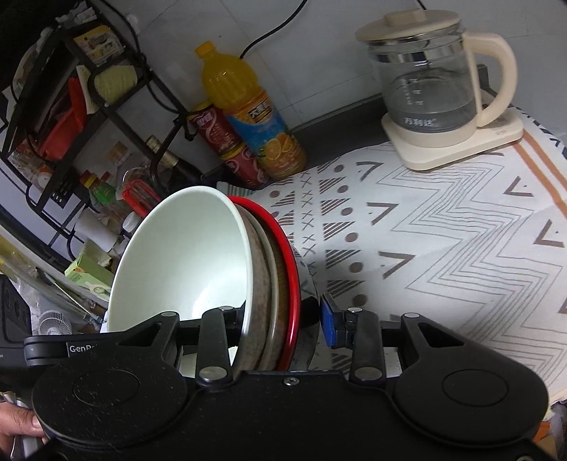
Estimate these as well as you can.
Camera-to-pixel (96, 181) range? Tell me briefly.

Roughly 408 millimeters.

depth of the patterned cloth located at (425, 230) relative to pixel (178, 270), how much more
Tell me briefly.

by 92 millimeters

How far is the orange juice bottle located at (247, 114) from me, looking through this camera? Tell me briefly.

375 millimeters from the camera.

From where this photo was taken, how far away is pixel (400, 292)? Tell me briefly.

264 millimeters, roughly.

